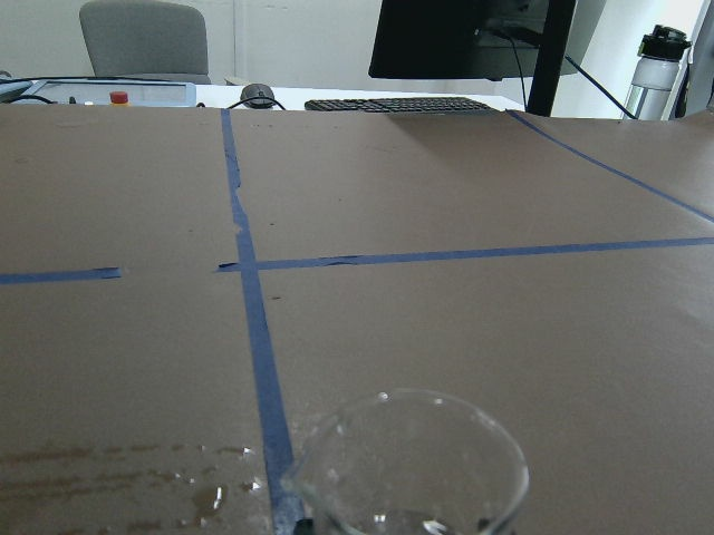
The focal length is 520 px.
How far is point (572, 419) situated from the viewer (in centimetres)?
22.4

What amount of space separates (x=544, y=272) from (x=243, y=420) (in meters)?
0.224

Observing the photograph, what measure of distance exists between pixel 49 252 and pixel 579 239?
1.195ft

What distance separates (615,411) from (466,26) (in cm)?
67.8

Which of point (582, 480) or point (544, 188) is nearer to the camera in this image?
point (582, 480)

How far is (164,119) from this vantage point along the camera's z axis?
0.579m

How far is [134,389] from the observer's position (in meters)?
0.217

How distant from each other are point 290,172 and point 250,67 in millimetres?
2177

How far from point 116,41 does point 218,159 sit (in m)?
1.673

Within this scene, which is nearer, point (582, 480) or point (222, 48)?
point (582, 480)

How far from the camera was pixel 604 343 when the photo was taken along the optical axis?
27.6cm

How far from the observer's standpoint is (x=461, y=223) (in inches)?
15.84

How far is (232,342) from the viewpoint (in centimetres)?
24.9

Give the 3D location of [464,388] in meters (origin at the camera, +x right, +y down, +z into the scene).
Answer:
(0.049, 0.056, 0.236)

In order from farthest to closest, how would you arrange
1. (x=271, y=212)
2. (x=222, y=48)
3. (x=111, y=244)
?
(x=222, y=48) > (x=271, y=212) > (x=111, y=244)

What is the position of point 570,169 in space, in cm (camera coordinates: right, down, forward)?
(22.7, -10.3, 55.3)

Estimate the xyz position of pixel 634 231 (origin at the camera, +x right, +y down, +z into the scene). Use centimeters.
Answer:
(22.4, -2.8, 41.8)

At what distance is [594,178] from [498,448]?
1.346 feet

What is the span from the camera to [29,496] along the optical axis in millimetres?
169

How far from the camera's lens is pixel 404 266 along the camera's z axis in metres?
0.332

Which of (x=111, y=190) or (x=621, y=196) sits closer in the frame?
(x=111, y=190)

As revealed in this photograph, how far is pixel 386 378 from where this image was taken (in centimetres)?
23.7

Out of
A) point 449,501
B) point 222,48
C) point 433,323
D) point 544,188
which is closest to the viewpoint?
point 449,501
